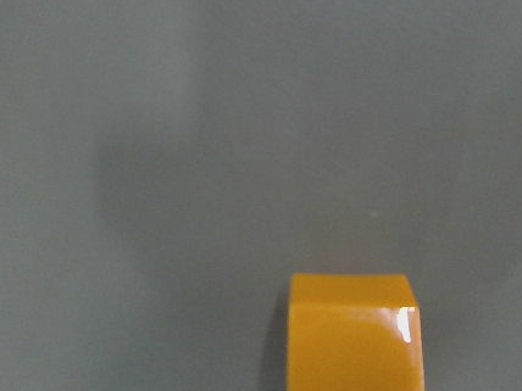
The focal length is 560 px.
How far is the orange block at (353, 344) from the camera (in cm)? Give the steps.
Actual span ~ 3.1 cm
Edge pixels: (288, 344), (421, 344)
Span in the image = 421 - 288 = 133 px
Depth = focal length * actual span / span in the image = 560 * 3.1 / 133 = 13.1 cm
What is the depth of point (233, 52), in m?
0.16
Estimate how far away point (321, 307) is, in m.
0.13
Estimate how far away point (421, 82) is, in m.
0.16
